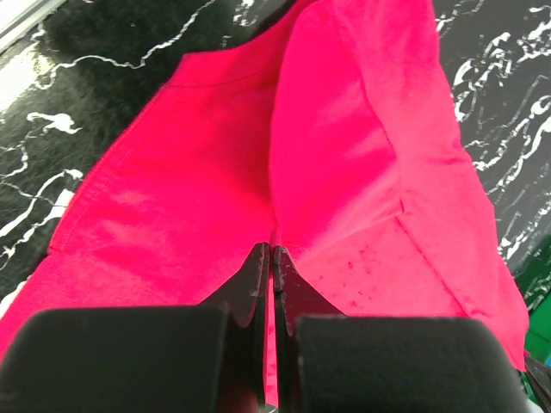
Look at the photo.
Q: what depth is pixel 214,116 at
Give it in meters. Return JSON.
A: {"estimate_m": 0.220}
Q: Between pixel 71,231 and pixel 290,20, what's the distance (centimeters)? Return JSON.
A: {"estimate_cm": 19.2}
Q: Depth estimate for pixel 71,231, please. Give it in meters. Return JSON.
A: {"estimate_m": 0.202}
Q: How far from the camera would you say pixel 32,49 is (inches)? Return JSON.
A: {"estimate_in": 6.6}
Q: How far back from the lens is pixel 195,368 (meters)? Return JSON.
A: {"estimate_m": 0.031}
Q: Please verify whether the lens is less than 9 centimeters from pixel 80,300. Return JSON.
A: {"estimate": false}
